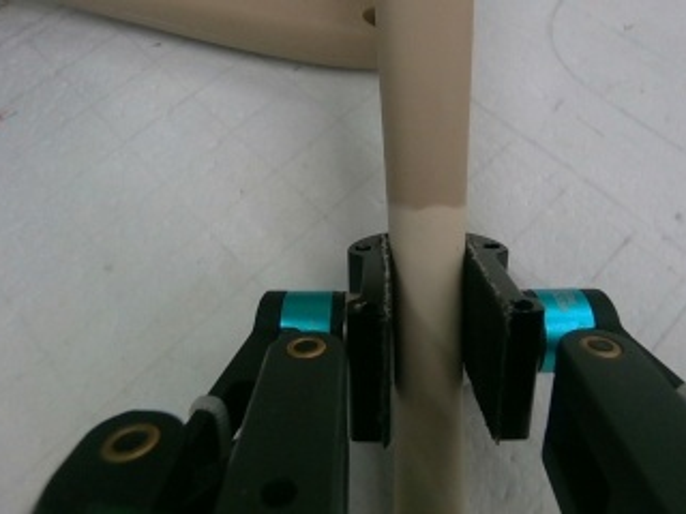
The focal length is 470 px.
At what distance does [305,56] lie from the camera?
132 millimetres

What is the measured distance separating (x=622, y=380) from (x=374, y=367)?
0.115 feet

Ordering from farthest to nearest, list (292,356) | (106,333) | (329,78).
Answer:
1. (329,78)
2. (106,333)
3. (292,356)

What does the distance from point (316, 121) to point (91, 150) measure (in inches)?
2.53

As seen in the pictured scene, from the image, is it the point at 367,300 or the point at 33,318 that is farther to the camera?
the point at 33,318

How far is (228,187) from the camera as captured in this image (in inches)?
4.98

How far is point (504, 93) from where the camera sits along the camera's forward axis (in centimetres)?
12.9

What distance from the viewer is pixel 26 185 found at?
0.134 meters

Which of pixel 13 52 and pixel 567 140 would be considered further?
pixel 13 52

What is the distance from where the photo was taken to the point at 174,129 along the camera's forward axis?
0.446ft

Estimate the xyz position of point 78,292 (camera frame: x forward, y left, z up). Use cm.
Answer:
(11.9, 6.5, -0.9)

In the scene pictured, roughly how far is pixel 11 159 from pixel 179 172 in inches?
1.96

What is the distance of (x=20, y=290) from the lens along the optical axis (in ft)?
0.397

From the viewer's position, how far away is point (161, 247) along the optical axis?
12.1 centimetres

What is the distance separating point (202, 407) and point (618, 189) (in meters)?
0.109

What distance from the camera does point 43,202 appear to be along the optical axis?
13.1 cm

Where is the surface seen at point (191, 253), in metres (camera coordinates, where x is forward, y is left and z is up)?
(0.120, 0.038, 0.001)
